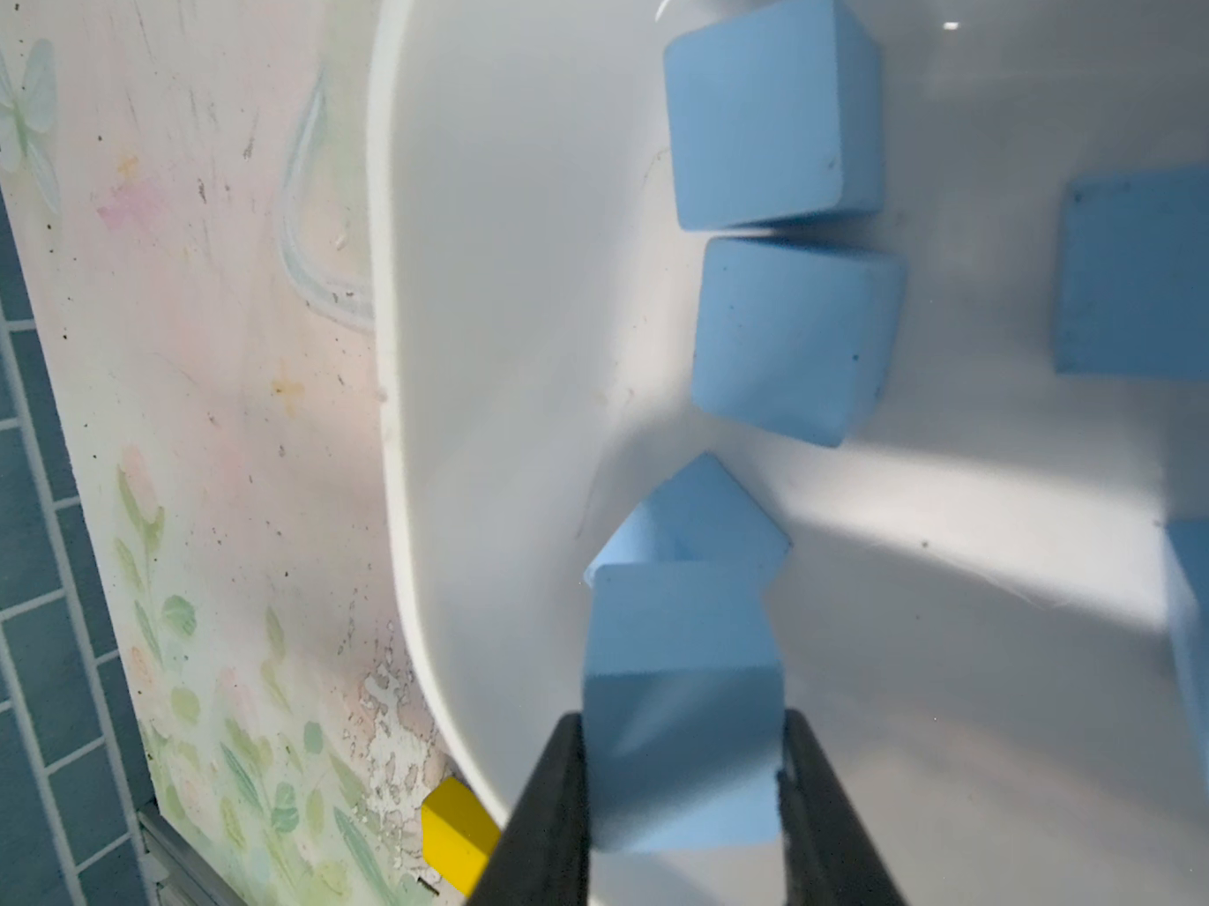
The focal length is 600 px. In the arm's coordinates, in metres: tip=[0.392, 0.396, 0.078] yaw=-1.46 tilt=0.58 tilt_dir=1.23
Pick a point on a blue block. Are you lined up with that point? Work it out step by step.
Blue block: at (680, 673)
Going straight down, the gripper lands at: (674, 735)
Offset right in the image ≈ 0.006 m
Offset up in the image ≈ 0.018 m
Image right, in the arm's axes = (cos(yaw), sin(yaw)) = (cos(-1.46), sin(-1.46)) = (0.111, -0.994)
Image up, in the arm's axes = (-sin(yaw), cos(yaw)) = (0.994, 0.111)
Move = offset right × image right + offset up × image up = 0.006 × (0.111, -0.994) + 0.018 × (0.994, 0.111) = (0.019, -0.004) m
New position = tip + move = (0.392, 0.396) + (0.019, -0.004) = (0.411, 0.392) m
Length of the move = √(0.019² + (-0.004)²) = 0.019 m
Lined up (within 0.02 m)? 0.019 < 0.02, so yes
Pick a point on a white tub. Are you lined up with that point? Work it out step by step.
White tub: at (402, 308)
Going straight down, the gripper lands at: (674, 735)
Offset right in the image ≈ -0.046 m
Offset up in the image ≈ 0.063 m
Image right, in the arm's axes = (cos(yaw), sin(yaw)) = (cos(-1.46), sin(-1.46)) = (0.111, -0.994)
Image up, in the arm's axes = (-sin(yaw), cos(yaw)) = (0.994, 0.111)
Move = offset right × image right + offset up × image up = -0.046 × (0.111, -0.994) + 0.063 × (0.994, 0.111) = (0.058, 0.053) m
New position = tip + move = (0.392, 0.396) + (0.058, 0.053) = (0.450, 0.449) m
Length of the move = √(0.058² + 0.053²) = 0.079 m
Lined up (within 0.02 m)? 0.079 ≥ 0.02, so no
